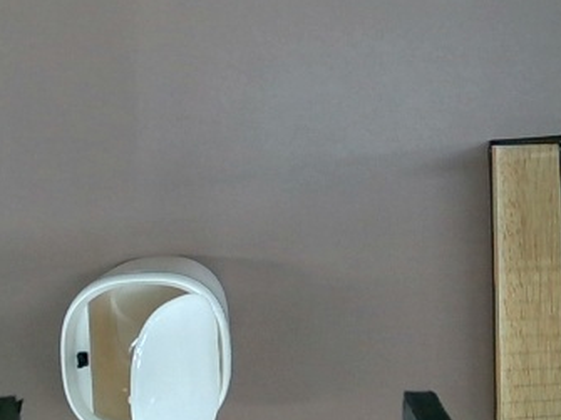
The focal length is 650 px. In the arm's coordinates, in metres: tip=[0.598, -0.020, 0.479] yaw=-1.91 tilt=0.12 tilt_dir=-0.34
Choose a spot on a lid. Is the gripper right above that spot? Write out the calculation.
Lid: at (174, 397)
Going straight down, the gripper lands at: (252, 217)
Error right in the image ≈ -0.056 m
Error up in the image ≈ -0.115 m
Image right, in the arm's axes = (cos(yaw), sin(yaw)) = (cos(-1.91), sin(-1.91)) = (-0.333, -0.943)
Image up, in the arm's axes = (-sin(yaw), cos(yaw)) = (0.943, -0.333)
Move = error right * image right + error up * image up = -0.056 * (-0.333, -0.943) + (-0.115) * (0.943, -0.333) = (-0.090, 0.091) m
Target = tip + move = (0.598, -0.020) + (-0.090, 0.091) = (0.508, 0.071) m
Distance to move = sqrt((-0.090)^2 + 0.091^2) = 0.128 m
Lined up (within 0.02 m)? 0.128 >= 0.02, so no
